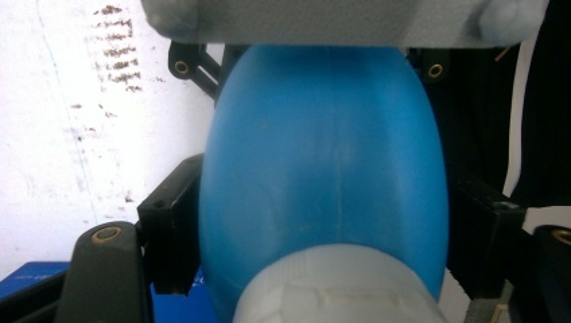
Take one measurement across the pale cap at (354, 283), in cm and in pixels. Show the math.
Physical size ≈ 3.4 cm
Edges: (249, 283), (422, 283)
Size in the image = 422 - 249 = 173 px
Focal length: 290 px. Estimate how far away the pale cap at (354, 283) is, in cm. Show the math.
Distance = focal length * physical size / size in the image = 290 * 3.4 / 173 = 5.7 cm
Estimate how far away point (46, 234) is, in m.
0.321
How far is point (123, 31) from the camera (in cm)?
25.5
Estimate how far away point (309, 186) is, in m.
0.063
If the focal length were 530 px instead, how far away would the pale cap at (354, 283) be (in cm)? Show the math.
Distance = focal length * physical size / size in the image = 530 * 3.4 / 173 = 10.4 cm
